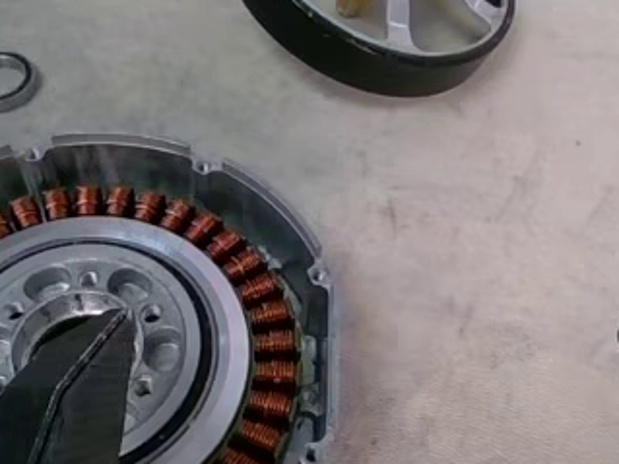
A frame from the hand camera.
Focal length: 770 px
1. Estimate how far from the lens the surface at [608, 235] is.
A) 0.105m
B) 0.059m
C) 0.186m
C
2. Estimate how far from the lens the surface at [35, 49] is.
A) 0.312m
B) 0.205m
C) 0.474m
B
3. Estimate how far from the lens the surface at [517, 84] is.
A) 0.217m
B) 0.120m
A
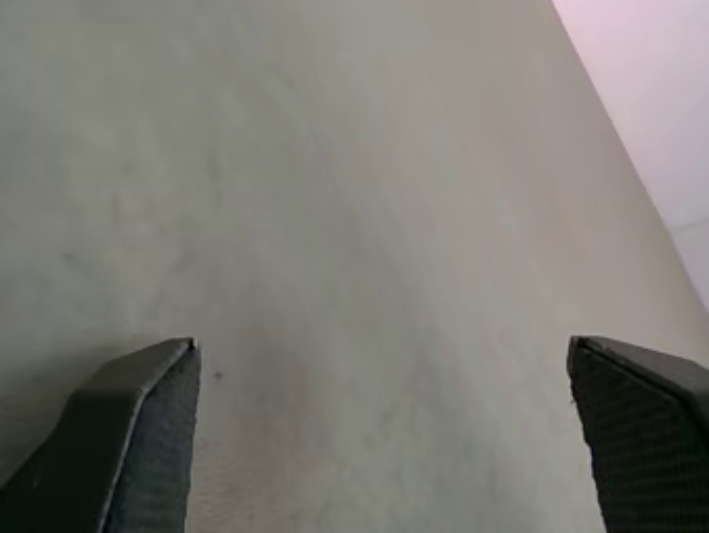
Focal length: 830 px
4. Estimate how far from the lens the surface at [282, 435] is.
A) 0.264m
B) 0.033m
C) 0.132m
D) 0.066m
C
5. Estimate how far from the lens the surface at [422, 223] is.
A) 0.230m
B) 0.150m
A
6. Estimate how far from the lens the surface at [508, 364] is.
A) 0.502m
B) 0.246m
B
